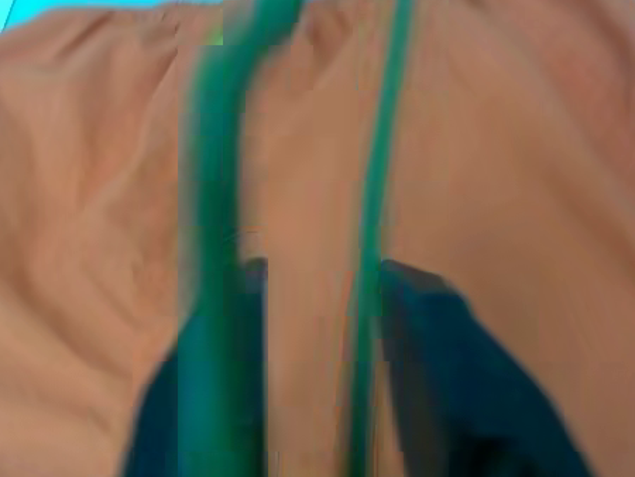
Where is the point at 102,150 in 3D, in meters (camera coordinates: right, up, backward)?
(-0.095, 0.039, -0.239)

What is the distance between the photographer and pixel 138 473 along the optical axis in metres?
0.060

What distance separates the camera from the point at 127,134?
0.790 ft

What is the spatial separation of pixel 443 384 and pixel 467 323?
1.2 centimetres

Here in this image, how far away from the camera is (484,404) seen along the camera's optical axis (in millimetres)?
69

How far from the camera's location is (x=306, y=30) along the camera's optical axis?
222mm

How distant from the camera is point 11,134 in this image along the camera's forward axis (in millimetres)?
248

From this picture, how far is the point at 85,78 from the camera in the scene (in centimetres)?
25.6

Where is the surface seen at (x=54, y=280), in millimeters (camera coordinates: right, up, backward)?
(-107, -17, -216)

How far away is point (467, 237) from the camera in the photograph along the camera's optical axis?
184 millimetres

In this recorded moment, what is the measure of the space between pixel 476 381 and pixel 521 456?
0.034ft

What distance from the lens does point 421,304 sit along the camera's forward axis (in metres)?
0.082

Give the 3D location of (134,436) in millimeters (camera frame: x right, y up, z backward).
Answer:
(-22, -24, -64)

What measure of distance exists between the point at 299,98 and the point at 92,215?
97 mm

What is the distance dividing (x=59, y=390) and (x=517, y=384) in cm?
17.5

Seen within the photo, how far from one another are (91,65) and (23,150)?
0.053 metres

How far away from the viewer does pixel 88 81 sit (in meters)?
0.255
